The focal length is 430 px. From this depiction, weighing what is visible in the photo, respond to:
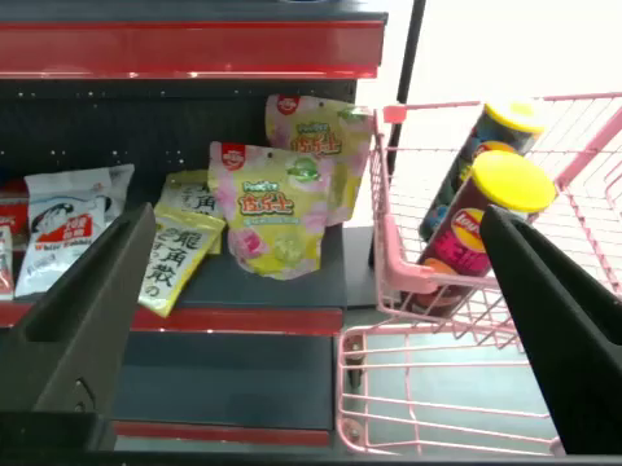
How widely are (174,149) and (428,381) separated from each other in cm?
81.1

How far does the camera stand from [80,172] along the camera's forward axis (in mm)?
698

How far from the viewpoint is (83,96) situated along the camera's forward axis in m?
0.681

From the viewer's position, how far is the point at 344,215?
722mm

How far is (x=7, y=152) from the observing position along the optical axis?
0.760 metres

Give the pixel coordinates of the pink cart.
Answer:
(380, 206)

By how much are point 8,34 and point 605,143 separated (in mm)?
782

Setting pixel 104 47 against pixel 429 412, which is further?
pixel 429 412

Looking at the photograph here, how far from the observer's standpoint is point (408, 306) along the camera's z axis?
49.1cm

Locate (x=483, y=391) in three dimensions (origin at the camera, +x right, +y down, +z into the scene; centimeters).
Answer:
(41.8, 38.7, 106.8)

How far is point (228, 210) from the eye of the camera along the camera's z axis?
597mm

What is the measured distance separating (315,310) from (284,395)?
15.13 inches

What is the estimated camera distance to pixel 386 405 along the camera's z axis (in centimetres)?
101.8

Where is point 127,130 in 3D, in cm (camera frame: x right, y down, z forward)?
(-32.3, -18.1, 73.1)

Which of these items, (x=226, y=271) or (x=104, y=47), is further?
(x=226, y=271)

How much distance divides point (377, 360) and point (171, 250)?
653mm

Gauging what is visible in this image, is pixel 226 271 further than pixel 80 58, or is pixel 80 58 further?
pixel 226 271

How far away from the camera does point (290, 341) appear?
0.995 metres
